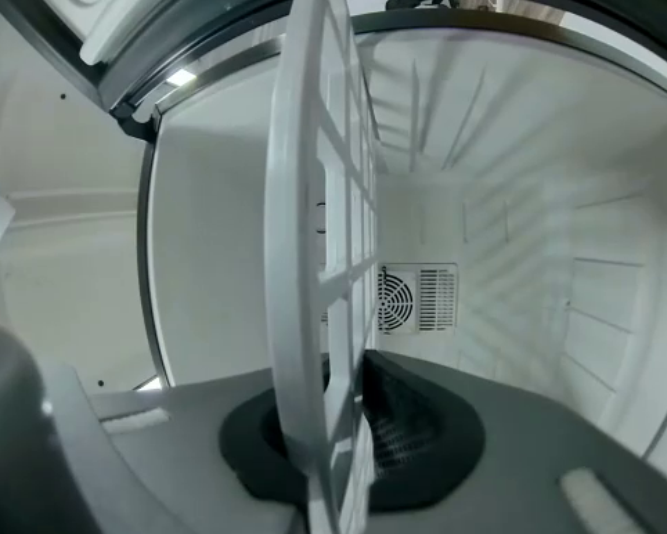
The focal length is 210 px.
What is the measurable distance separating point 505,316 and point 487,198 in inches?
6.79

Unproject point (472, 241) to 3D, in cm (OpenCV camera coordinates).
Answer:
(19.0, -3.3, 24.7)

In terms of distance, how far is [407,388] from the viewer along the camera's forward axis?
0.233 feet

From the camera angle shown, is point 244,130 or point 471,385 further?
point 244,130

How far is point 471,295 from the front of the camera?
0.837ft

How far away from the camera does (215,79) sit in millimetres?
93

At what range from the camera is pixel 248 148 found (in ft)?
0.559

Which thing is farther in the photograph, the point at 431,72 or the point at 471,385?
the point at 431,72

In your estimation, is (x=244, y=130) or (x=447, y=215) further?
(x=447, y=215)

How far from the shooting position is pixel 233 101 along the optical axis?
11.4 cm

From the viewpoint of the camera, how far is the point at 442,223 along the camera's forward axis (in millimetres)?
254

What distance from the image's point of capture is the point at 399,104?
0.124 meters

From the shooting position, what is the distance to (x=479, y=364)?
0.260 metres

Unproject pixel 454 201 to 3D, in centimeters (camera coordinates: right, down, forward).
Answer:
(16.4, -8.9, 24.7)

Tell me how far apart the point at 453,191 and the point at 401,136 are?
5.30 inches

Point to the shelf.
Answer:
(324,249)

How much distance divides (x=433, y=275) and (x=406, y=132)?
0.187m

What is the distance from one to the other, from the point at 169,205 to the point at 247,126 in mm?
98
